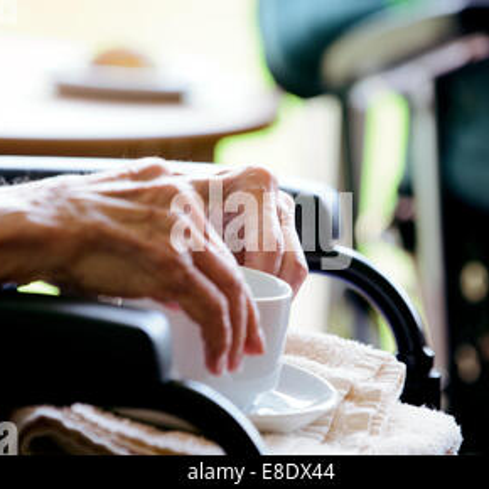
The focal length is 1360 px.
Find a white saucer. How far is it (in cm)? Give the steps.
Position in the image: (268, 407)
Endpoints: (118, 413), (336, 395)
Apparent span = √((336 − 118)² + (413 − 395)²) = 219 px
Actual span ≈ 14.6 cm
Depth = focal length × actual span / apparent span = 1360 × 14.6 / 219 = 90.7 cm
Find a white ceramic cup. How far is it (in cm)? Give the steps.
Position in the image: (250, 366)
Endpoints: (174, 376), (289, 312)
Apparent span = √((289 − 174)² + (376 − 312)²) = 132 px
Actual span ≈ 8.4 cm
Depth = focal length × actual span / apparent span = 1360 × 8.4 / 132 = 86.5 cm
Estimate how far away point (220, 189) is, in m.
0.949
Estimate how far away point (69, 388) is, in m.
0.786
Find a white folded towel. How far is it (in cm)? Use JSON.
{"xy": [324, 435], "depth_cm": 88.9}
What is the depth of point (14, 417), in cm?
87.4
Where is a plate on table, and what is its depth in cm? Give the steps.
Position in the image: (122, 83)
Endpoints: (54, 80), (188, 86)
Apparent span = √((188 − 54)² + (86 − 80)²) = 134 px
Actual span ≈ 15.8 cm
Depth = focal length × actual span / apparent span = 1360 × 15.8 / 134 = 160.4 cm
